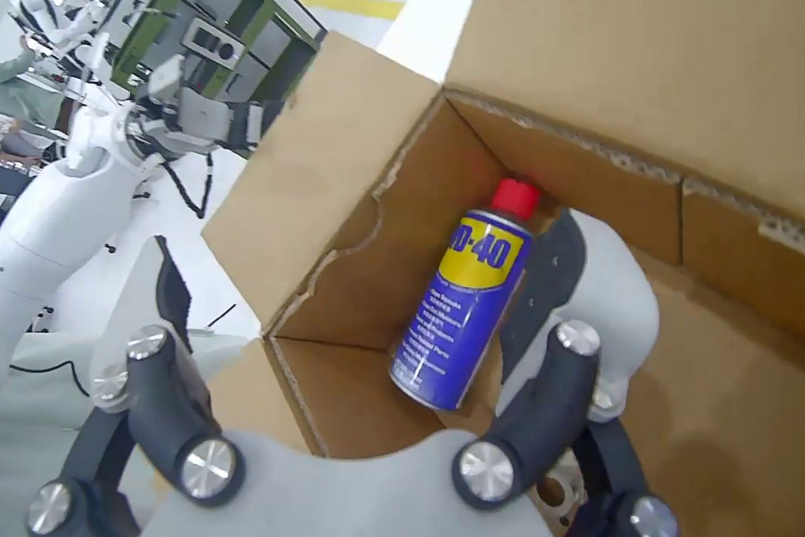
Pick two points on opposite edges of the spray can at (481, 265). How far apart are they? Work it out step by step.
Actual span ≈ 19.0 cm
Opposite edges: (418, 401), (521, 181)
Span in pixels = √((521 − 418)² + (401 − 181)²) = 243 px
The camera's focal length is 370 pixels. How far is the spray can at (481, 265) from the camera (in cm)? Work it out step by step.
Depth = focal length × actual span ÷ span in pixels = 370 × 19.0 ÷ 243 = 28.9 cm
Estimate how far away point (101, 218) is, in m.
0.400
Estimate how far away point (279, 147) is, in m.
0.314
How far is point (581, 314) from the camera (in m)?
0.075
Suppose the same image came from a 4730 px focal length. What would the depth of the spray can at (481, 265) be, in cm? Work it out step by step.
Depth = focal length × actual span ÷ span in pixels = 4730 × 19.0 ÷ 243 = 369.8 cm
